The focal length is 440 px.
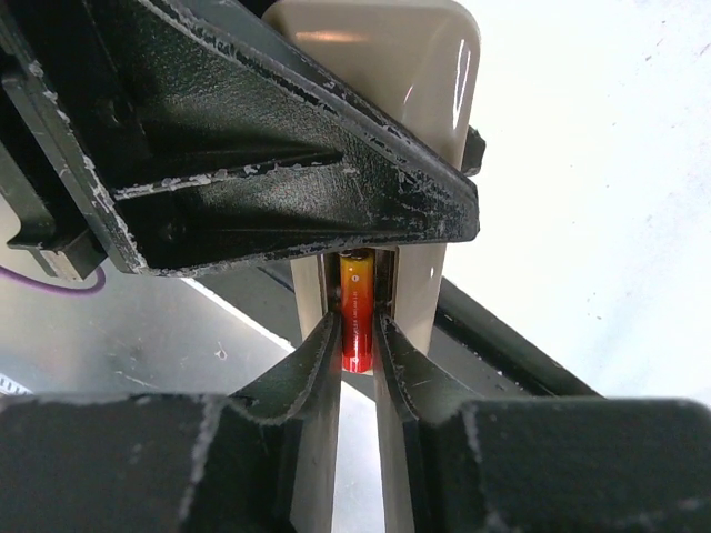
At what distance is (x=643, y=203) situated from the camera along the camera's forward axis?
1.004 ft

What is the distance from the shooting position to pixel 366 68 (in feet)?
0.312

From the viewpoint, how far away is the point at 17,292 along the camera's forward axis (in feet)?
1.629

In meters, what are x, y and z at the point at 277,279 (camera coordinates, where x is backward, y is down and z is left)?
(-0.406, 0.009, 0.078)

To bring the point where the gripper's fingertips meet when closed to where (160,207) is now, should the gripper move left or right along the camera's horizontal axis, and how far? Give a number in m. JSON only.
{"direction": "left", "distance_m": 0.049}

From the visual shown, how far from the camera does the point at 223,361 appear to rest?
47.8 cm

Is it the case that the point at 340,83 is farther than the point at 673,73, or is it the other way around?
the point at 673,73

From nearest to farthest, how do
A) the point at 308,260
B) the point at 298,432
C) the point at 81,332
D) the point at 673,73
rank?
1. the point at 298,432
2. the point at 308,260
3. the point at 673,73
4. the point at 81,332

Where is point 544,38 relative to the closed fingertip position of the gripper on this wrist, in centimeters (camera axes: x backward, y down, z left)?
(-12.0, -16.2, -11.7)

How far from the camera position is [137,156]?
0.333ft

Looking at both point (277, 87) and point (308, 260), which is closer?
point (277, 87)

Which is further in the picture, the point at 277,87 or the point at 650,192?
the point at 650,192

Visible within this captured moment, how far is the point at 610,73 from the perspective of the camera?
27.1cm

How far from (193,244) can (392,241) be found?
0.052 metres

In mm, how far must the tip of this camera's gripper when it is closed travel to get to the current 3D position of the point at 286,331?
299

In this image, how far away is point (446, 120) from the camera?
0.102 m

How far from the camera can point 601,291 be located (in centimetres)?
34.7

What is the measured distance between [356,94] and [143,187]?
0.172 ft

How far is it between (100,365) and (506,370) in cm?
47.5

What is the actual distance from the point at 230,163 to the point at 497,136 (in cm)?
25.2

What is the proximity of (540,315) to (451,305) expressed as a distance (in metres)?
0.075

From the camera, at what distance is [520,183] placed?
318 millimetres

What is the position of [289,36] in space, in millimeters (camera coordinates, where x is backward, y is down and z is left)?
(-95, -51, 16)

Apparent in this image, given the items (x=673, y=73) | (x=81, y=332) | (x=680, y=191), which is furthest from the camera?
(x=81, y=332)

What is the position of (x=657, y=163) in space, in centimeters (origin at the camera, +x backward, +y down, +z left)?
(-29.2, -7.2, -20.1)

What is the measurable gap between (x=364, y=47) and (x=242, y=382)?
453 mm

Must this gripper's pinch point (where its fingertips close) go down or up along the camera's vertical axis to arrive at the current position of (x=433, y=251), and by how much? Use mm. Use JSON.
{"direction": "up", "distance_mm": 22}
